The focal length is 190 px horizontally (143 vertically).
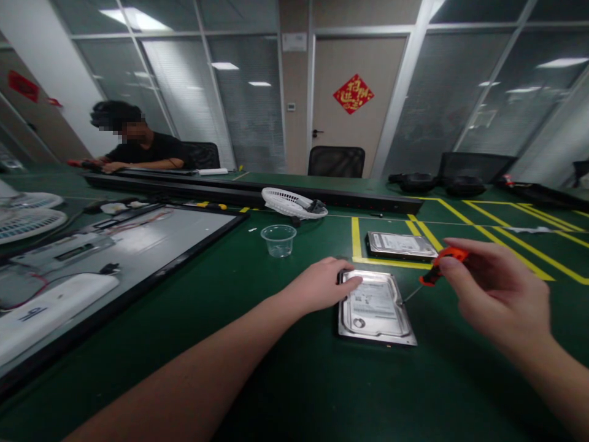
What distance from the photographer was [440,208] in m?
0.69

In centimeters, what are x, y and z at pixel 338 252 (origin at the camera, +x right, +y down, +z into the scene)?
(10.6, 10.0, 44.7)

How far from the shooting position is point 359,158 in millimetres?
1493

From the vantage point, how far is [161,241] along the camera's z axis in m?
0.48

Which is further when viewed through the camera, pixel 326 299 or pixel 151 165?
pixel 151 165

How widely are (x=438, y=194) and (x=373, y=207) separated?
16.00 inches

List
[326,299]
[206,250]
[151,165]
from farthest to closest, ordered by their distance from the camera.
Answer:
1. [151,165]
2. [206,250]
3. [326,299]

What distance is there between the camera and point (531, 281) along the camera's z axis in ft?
0.51

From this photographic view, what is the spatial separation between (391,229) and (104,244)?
0.72 meters

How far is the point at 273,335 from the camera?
0.23 meters

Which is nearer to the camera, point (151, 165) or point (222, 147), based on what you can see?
point (151, 165)

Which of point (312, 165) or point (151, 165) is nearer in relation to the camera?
point (151, 165)

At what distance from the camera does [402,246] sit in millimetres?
425

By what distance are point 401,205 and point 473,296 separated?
53.0 cm

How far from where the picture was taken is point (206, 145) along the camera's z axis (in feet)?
5.80

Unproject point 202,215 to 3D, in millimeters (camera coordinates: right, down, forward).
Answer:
(-276, -20, 610)

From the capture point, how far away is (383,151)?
242.9 cm

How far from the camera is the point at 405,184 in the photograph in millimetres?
833

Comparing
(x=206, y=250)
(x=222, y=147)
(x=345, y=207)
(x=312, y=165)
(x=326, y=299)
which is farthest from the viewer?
(x=222, y=147)

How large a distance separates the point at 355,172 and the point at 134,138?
1589 millimetres

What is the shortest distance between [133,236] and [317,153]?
58.64 inches

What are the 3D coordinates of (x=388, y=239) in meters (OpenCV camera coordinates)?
(0.233, 0.059, 0.455)

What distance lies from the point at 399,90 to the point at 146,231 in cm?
270.2
